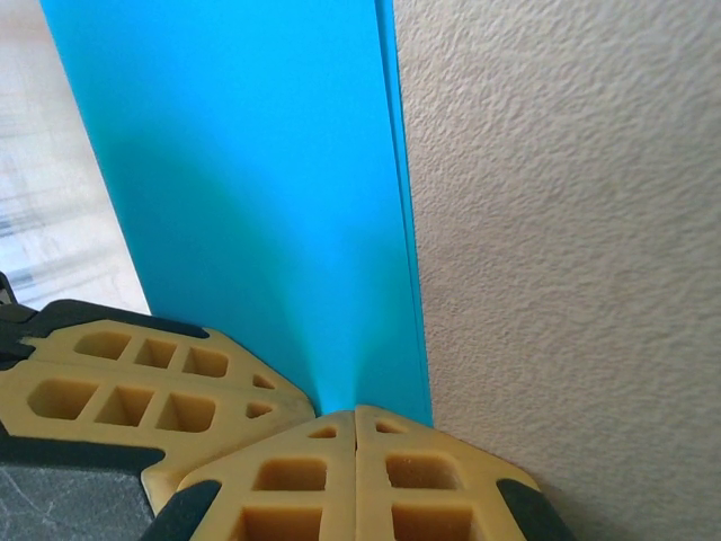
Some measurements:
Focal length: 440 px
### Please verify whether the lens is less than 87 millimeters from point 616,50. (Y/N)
Y

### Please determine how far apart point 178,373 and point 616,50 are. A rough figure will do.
around 98 millimeters

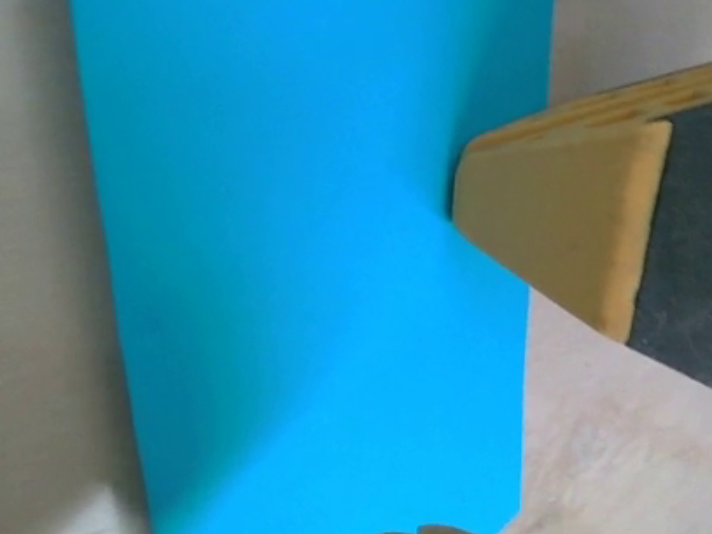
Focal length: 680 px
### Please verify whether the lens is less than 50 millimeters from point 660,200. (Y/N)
N

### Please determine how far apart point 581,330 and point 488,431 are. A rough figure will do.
around 43 millimeters

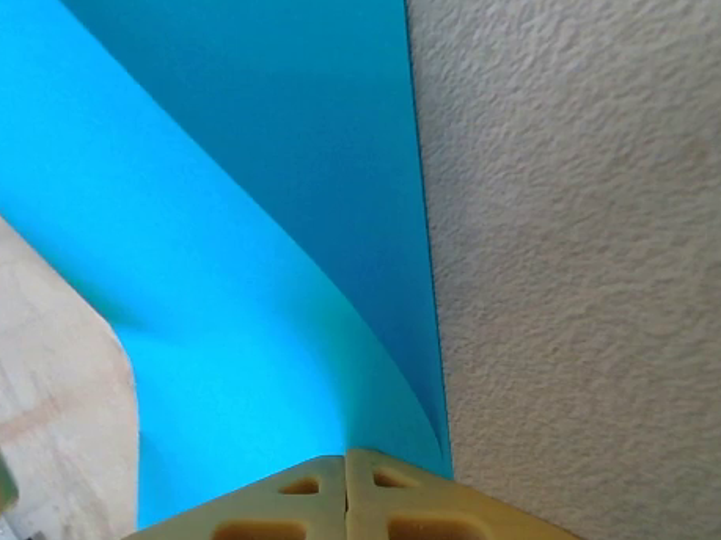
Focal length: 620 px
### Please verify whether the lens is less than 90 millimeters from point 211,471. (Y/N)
N

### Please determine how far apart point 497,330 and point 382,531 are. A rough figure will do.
around 26 millimeters

